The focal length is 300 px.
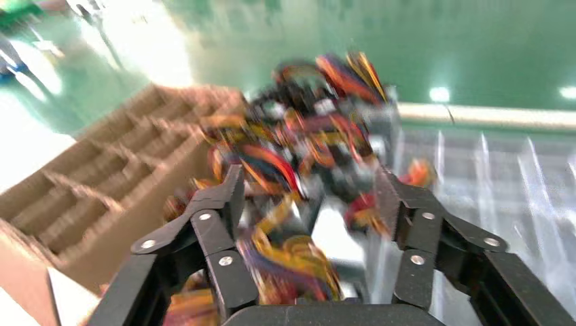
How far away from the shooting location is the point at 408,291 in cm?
7.6

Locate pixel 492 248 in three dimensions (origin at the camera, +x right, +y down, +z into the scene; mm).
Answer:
(65, 27, 94)

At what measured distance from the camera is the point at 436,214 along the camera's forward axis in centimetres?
11.0

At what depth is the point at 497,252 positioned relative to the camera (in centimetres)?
9.2

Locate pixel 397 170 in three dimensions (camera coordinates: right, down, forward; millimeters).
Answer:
(142, 5, 392)

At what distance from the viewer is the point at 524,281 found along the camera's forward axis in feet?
0.27

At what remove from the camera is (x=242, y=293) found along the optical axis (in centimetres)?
7.6

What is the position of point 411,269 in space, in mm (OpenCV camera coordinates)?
(34, 29, 83)

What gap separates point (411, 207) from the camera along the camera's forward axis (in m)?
0.12

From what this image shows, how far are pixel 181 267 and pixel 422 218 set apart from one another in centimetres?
8.7

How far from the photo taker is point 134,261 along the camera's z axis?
0.09m

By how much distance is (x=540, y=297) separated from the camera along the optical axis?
0.08m

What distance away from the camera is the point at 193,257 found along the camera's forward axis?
0.10 meters

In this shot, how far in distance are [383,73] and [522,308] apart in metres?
0.55
